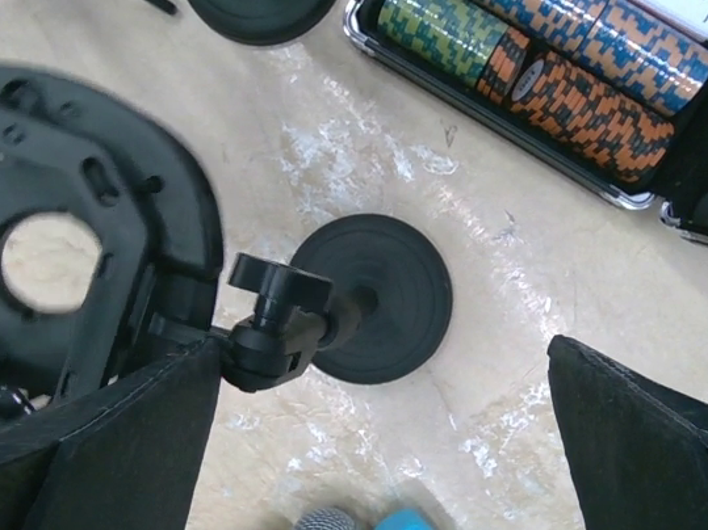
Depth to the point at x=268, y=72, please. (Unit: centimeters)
38

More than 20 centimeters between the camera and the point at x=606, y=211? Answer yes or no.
yes

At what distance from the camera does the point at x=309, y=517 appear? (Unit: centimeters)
37

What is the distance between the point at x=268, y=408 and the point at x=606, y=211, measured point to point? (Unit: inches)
10

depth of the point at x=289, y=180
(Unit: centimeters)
38

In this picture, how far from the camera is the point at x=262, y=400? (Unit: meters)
0.39

